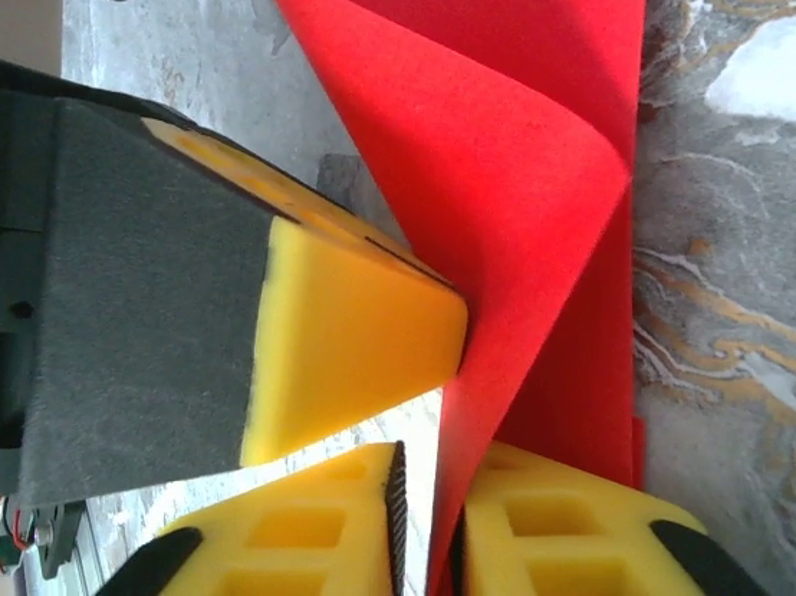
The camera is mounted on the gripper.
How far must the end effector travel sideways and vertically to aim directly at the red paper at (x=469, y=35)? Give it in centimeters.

0.8 centimetres to the right, 6.4 centimetres up

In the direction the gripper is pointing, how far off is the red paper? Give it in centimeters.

3.7 centimetres

